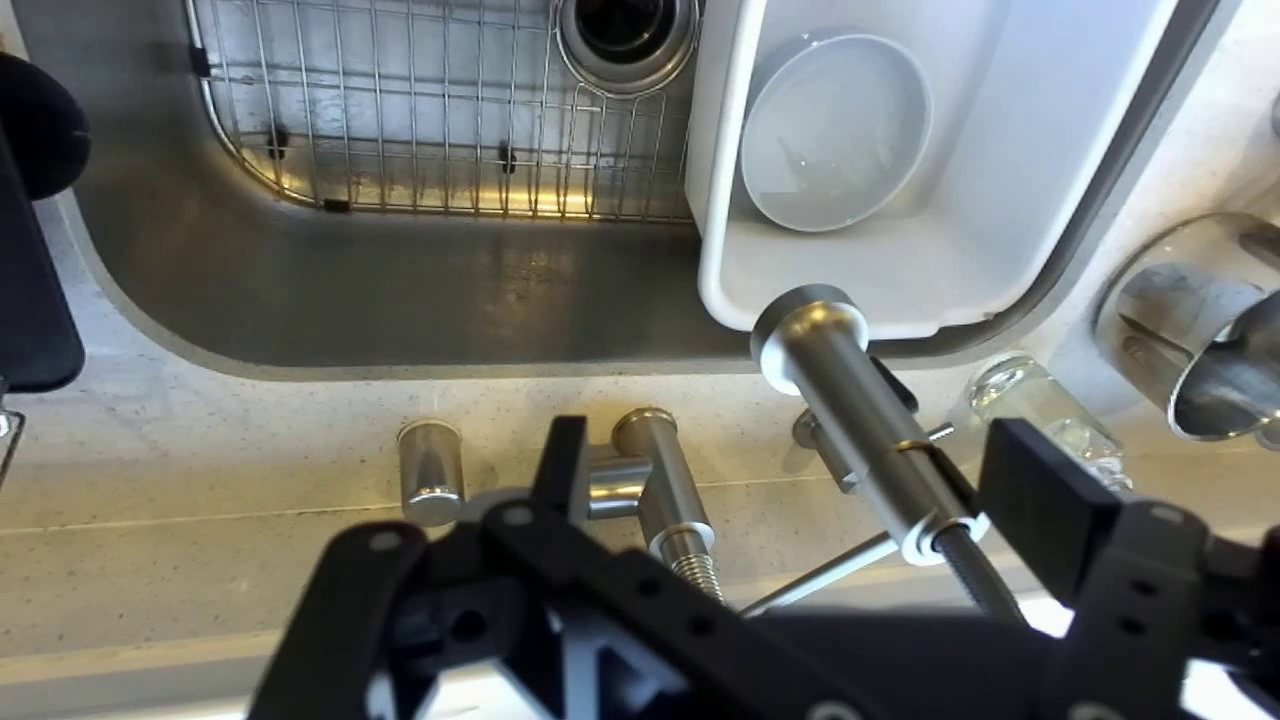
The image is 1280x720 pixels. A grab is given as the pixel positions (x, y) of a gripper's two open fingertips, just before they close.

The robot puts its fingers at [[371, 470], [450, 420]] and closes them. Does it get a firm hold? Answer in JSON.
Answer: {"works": false, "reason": "slips"}

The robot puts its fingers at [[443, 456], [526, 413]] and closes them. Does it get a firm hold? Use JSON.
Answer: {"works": false, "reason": "finger_hits_object"}

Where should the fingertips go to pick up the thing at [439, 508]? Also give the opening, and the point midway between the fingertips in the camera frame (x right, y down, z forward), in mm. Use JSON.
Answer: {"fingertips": [[381, 453], [484, 483]], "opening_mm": 77, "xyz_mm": [-147, 74, 515]}

